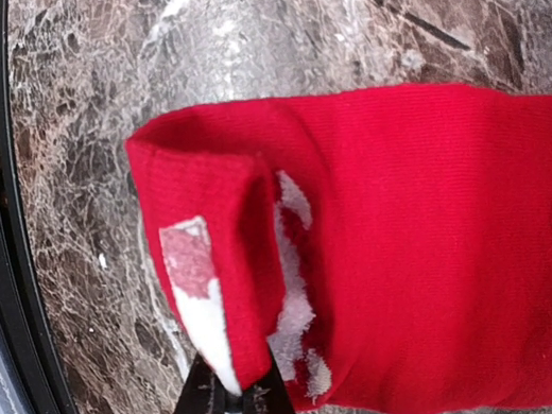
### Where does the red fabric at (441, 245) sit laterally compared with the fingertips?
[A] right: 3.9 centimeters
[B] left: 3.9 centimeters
[A]

